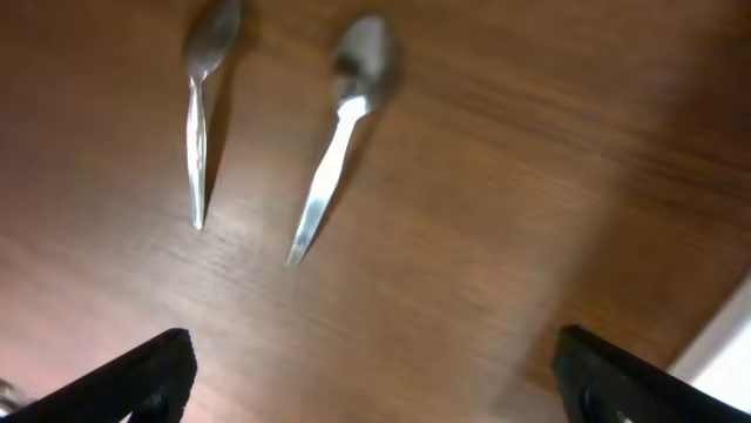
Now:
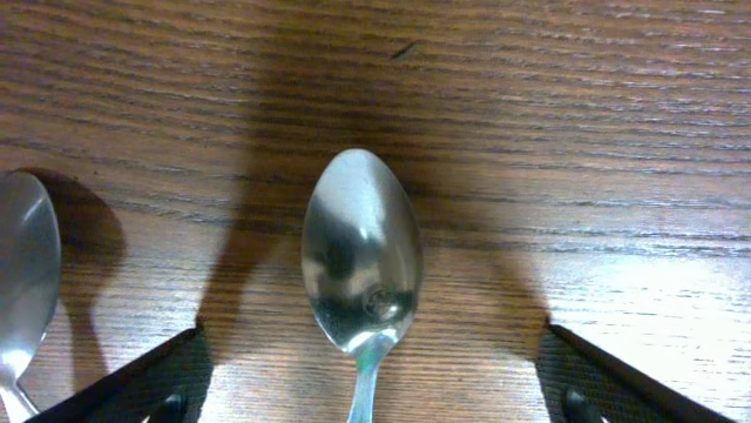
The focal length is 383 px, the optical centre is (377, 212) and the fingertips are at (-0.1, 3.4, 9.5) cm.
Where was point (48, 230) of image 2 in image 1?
[236, 15]
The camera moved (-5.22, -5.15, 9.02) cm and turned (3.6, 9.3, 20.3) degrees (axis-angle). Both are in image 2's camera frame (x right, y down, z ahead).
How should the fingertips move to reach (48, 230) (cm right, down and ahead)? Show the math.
Same point in image 1: (236, 15)
Lens distortion: small
Without the rotation = (236, 15) rotated by (-3.6, -9.3, -20.3) degrees = (105, 103)
Disparity in y = 103 - 230 = -127 px
Pixels from centre = 103 - 212 = -109 px
Depth = (focal length * move down - pixels from centre * move ahead) / disparity = (383 * (-5.15) - (-109) * 9.02) / (-127) = (-1972.45 - (-983.18)) / (-127) = -989.27 / (-127) = 7.8 cm
Right of the camera = (x - centre x) * depth / focal length = (48 - 377) * 7.8 / 383 = -6.7 cm
Down from the camera = (y - centre y) * depth / focal length = (230 - 212) * 7.8 / 383 = 0.4 cm
From the fingertips = (right, down, depth) - fingertips = (-6.7, 0.4, 7.8) - (-0.1, 3.4, 9.5) = (-6.6, -3.0, -1.7) cm
Would the fingertips close on that exact spot? no
